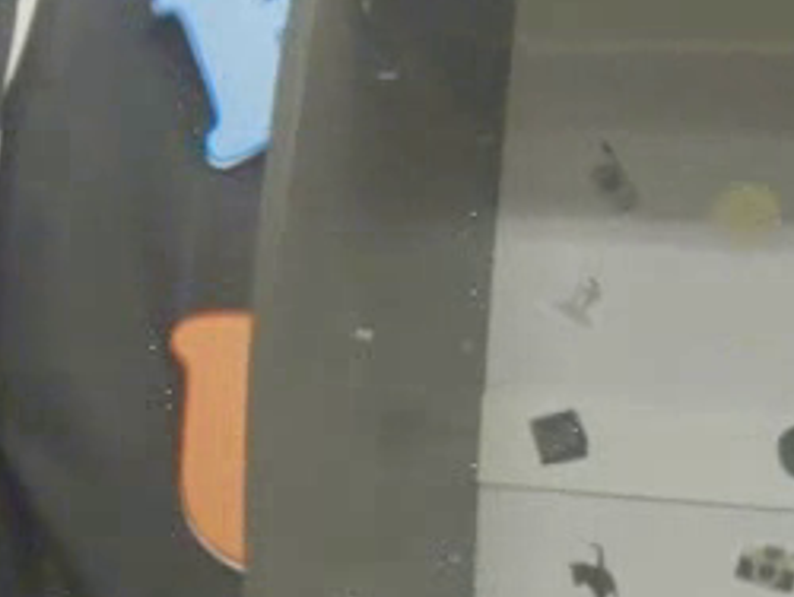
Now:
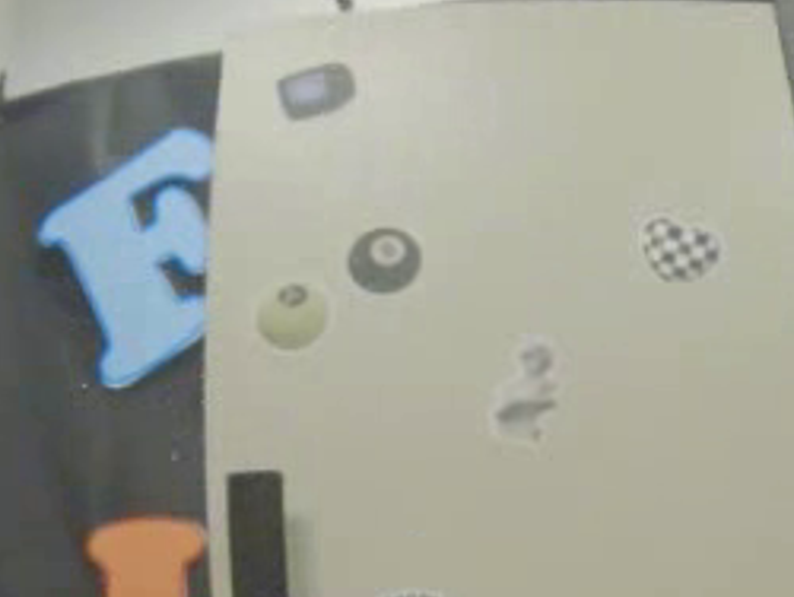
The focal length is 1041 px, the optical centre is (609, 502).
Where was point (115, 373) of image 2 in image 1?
[222, 151]
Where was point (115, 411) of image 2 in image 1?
[215, 192]
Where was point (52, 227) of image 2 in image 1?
out of view
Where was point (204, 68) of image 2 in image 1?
out of view
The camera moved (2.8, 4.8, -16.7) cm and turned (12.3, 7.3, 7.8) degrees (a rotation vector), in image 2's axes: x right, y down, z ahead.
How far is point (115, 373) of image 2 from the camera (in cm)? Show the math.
Match in image 1: (222, 151)
Lens distortion: too large to triangulate
Estimated depth ≈ 116.4 cm
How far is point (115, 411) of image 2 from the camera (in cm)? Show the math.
Match in image 1: (215, 192)
Lens distortion: too large to triangulate
Estimated depth ≈ 115.5 cm
